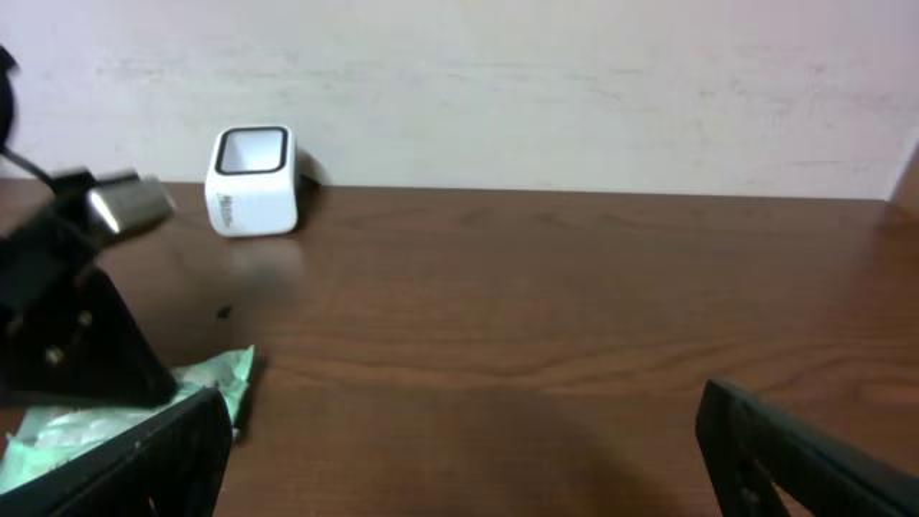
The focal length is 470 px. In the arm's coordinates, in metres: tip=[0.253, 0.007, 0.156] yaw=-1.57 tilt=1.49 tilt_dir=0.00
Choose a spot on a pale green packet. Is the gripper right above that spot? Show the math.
Pale green packet: pixel (62, 431)
Going straight down, the gripper lands: below the picture
Gap right in the picture ≈ -0.221 m
Gap up in the picture ≈ 0.109 m
Picture right, in the arm's axes = (cos(yaw), sin(yaw)) = (cos(-1.57), sin(-1.57)) = (0.001, -1.000)
Picture up, in the arm's axes = (-sin(yaw), cos(yaw)) = (1.000, 0.001)
Move = gap right · picture right + gap up · picture up = -0.221 · (0.001, -1.000) + 0.109 · (1.000, 0.001) = (0.109, 0.221) m
New position = tip + move = (0.253, 0.007) + (0.109, 0.221) = (0.362, 0.228) m
Distance to move = √(0.109² + 0.221²) = 0.246 m
Lined up (within 0.02 m)? 0.246 ≥ 0.02, so no
